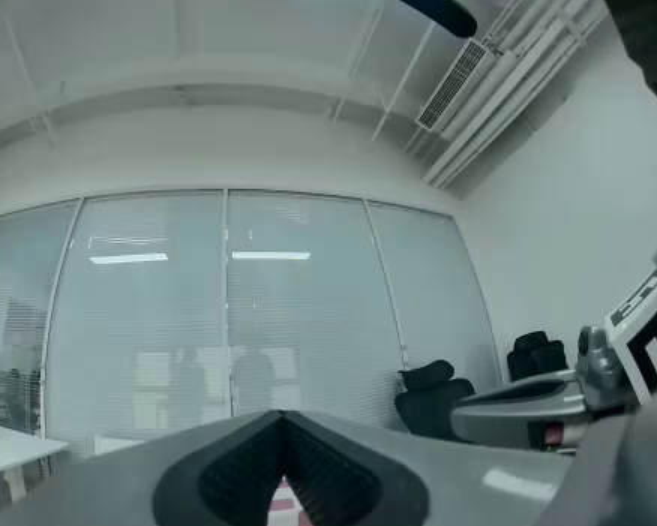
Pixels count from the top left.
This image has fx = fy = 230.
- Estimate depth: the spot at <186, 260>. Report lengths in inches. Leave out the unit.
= 45.3
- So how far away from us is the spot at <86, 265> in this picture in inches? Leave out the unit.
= 34.7
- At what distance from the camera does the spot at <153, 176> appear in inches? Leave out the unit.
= 51.8
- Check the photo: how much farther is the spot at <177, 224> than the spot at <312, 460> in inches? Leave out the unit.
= 45.7
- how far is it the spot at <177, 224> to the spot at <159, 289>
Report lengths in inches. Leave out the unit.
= 18.1
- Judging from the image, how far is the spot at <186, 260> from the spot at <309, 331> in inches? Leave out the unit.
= 32.8
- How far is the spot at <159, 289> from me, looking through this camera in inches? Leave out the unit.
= 39.9
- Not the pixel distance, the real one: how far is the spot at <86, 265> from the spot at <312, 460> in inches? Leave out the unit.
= 64.3
